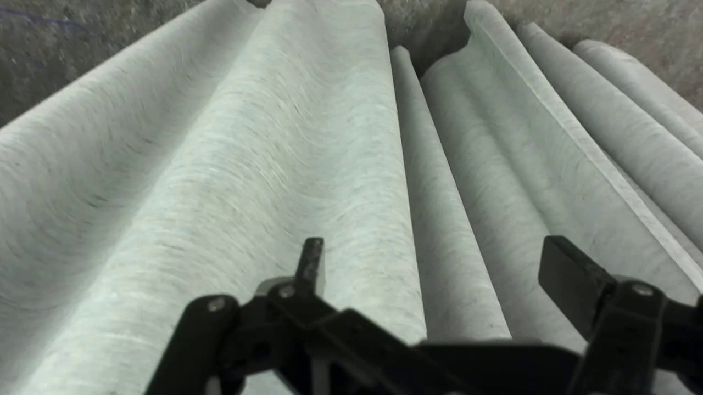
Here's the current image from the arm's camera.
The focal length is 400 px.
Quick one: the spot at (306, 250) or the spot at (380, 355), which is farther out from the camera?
The spot at (306, 250).

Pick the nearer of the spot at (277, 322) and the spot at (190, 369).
The spot at (190, 369).

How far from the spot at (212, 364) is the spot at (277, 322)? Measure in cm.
2.5 centimeters.

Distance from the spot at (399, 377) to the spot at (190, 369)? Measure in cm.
4.4 centimeters.

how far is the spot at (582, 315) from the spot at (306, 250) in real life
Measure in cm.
9.4 centimeters.

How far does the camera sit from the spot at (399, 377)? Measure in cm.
7.6 centimeters.

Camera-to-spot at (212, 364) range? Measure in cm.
8.9 centimeters.

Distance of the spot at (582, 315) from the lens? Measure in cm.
13.1 centimeters.

